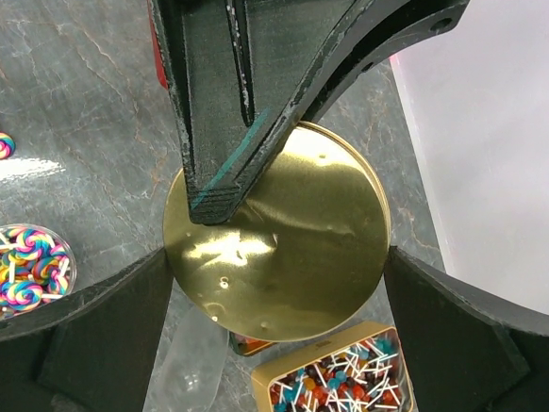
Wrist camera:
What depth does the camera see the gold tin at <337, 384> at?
452mm, roughly.

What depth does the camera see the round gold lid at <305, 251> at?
125mm, roughly.

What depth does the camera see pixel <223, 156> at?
117mm, roughly.

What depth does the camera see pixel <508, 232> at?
504mm, roughly.

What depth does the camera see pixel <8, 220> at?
351mm, roughly.

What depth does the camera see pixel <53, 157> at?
373mm, roughly.

